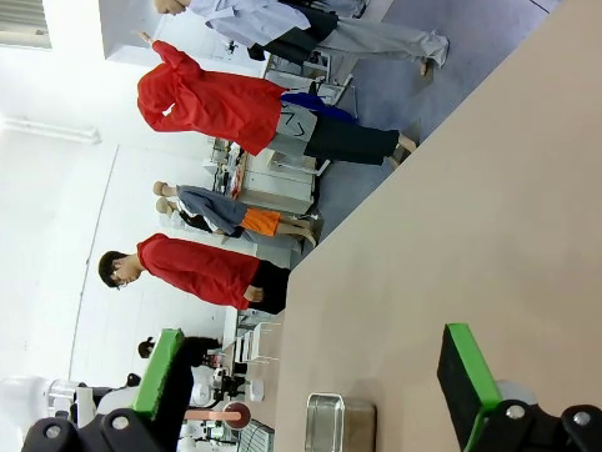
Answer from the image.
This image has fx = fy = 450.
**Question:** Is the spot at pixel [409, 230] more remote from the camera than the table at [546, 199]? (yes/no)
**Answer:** yes

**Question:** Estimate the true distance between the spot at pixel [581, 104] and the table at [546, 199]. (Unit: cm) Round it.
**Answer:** approx 9 centimeters

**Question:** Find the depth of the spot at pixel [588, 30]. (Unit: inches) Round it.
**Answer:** I'd say 13 inches.

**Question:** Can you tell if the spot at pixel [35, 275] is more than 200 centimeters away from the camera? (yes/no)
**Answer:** yes

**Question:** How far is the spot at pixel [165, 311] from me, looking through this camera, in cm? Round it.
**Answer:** Close to 489 centimeters.

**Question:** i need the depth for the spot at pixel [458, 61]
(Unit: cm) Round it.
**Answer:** It's about 213 centimeters away.

